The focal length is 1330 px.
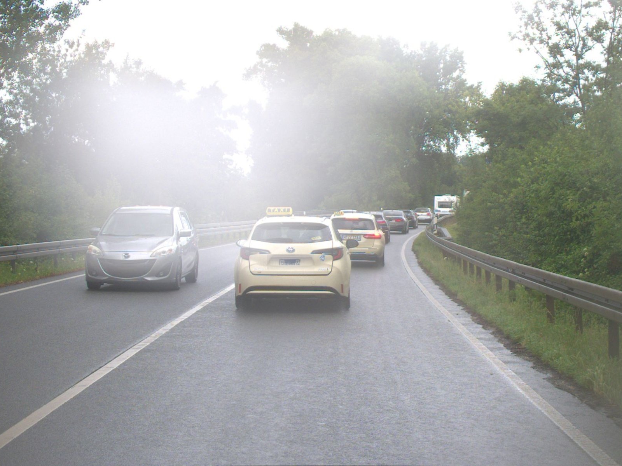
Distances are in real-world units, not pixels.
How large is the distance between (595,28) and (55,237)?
2198 cm

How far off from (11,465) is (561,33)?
42.5m

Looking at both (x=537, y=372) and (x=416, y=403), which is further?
(x=537, y=372)

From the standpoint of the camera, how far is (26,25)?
52.0 m

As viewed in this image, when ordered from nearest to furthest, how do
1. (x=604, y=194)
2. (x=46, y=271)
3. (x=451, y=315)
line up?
(x=451, y=315) → (x=604, y=194) → (x=46, y=271)

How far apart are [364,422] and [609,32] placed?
40520mm

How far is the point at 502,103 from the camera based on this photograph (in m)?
59.5

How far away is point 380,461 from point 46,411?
3426mm

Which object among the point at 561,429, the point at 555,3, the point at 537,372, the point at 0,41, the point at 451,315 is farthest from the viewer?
the point at 0,41

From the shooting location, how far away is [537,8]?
157 ft

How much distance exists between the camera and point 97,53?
62899mm

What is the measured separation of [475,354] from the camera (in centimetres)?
1430

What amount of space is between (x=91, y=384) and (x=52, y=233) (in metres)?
25.3

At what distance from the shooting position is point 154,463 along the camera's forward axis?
26.9ft

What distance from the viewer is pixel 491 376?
41.1 ft

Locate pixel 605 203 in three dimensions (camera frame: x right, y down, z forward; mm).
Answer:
(4890, -490, 22087)

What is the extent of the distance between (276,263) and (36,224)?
15.9 metres

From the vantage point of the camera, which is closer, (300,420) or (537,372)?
(300,420)

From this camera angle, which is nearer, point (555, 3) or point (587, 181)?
point (587, 181)

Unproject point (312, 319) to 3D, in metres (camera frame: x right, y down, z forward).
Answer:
(0.02, 1.22, 18.88)

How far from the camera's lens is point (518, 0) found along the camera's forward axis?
161 feet

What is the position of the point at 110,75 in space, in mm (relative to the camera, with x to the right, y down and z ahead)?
(-10073, -7852, 66938)

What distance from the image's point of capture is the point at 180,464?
822 centimetres
